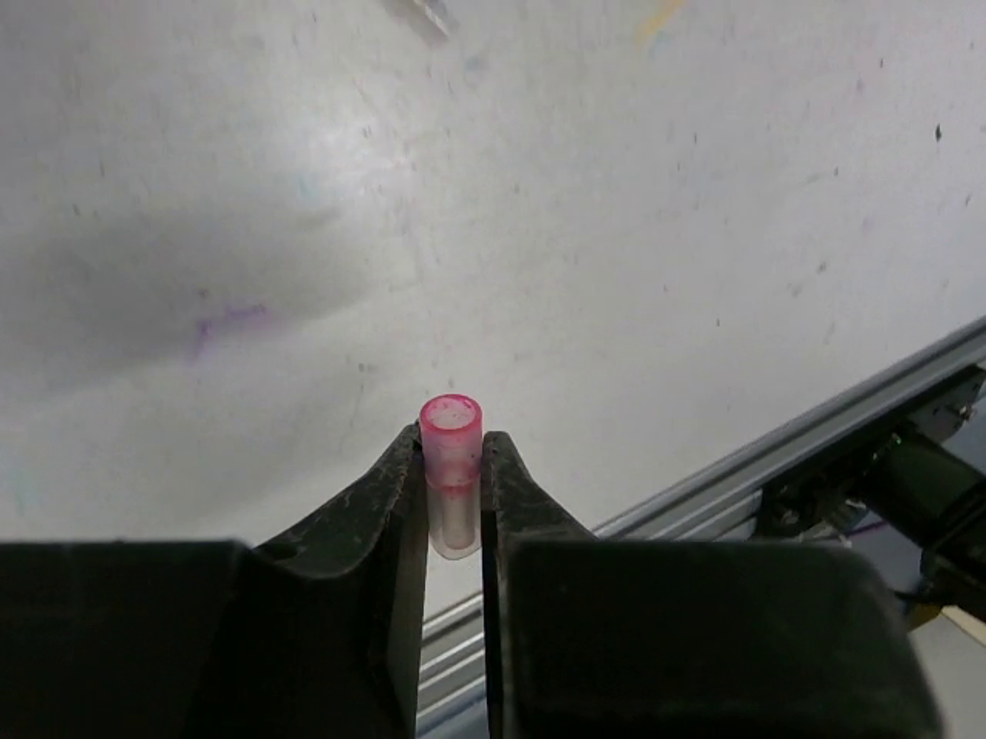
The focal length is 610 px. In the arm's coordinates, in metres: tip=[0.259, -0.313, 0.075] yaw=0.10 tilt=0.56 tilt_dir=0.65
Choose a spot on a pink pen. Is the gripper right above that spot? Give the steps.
Pink pen: pixel (450, 416)
Spot straight below the gripper: (375, 331)
Gap right in the image ≈ -0.008 m, ignoring height (the point only appears right of the landing spot because of the viewpoint)
Gap up in the image ≈ 0.023 m, ignoring height (the point only appears below the landing spot because of the viewpoint)
Image right, in the arm's axes = (cos(yaw), sin(yaw)) = (cos(0.10), sin(0.10)) = (0.995, 0.100)
Image up, in the arm's axes = (-sin(yaw), cos(yaw)) = (-0.100, 0.995)
Move = gap right × image right + gap up × image up = -0.008 × (0.995, 0.100) + 0.023 × (-0.100, 0.995) = (-0.010, 0.022) m
Target = tip + move = (0.259, -0.313) + (-0.010, 0.022) = (0.249, -0.291) m
Distance to move = √((-0.010)² + 0.022²) = 0.024 m
Lined up (within 0.02 m)? 0.024 ≥ 0.02, so no
